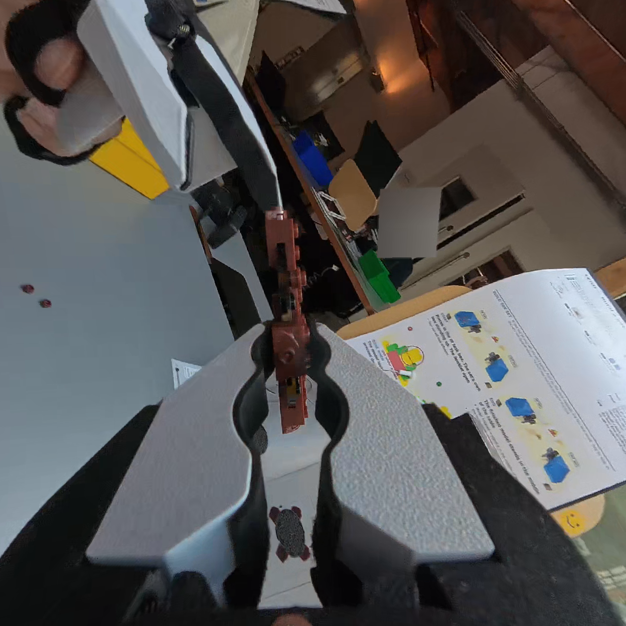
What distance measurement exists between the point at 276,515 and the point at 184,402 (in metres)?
0.348

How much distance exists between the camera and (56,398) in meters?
0.314

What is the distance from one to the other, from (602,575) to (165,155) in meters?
4.358

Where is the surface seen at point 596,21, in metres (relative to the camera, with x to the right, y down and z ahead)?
(2.607, -2.646, 4.194)

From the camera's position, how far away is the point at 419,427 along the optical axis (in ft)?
0.285

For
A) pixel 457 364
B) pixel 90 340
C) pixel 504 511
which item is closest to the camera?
pixel 504 511

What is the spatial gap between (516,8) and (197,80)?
6224 millimetres

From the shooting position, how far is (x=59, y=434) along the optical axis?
11.78 inches

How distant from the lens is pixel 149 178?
603 mm

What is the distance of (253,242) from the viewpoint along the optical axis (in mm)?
2916

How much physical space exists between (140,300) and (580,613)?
496mm

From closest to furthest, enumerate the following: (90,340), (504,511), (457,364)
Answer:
(504,511)
(90,340)
(457,364)

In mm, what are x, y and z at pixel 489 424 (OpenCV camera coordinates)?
(219, 142, 497)

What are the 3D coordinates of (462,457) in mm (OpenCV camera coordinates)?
(30, 29, 79)

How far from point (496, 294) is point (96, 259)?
51.1 cm

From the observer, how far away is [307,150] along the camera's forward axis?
101.97 inches

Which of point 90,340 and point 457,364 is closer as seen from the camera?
point 90,340

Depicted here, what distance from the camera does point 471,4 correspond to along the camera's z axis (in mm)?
5554

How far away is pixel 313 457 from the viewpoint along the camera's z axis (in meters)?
0.403

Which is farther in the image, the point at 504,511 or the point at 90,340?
the point at 90,340

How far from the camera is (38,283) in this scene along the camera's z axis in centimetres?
36.7
